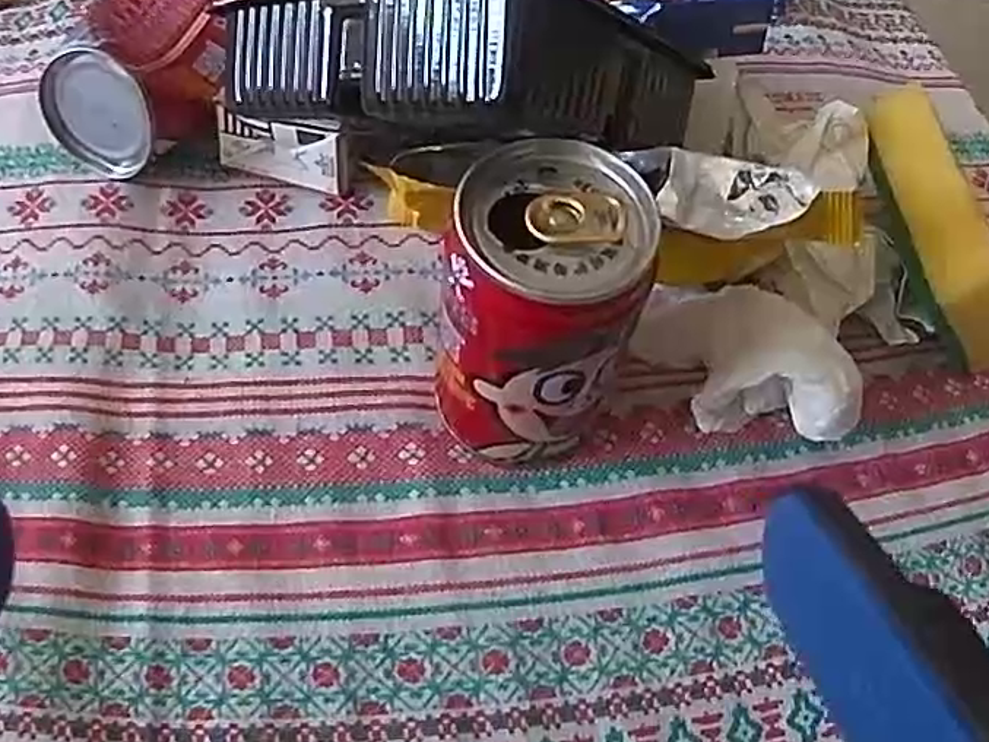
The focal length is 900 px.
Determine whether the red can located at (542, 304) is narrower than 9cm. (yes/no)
Yes.
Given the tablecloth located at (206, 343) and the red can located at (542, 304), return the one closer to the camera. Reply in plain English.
The red can.
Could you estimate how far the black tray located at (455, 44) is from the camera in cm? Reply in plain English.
I'd estimate 19.8cm.
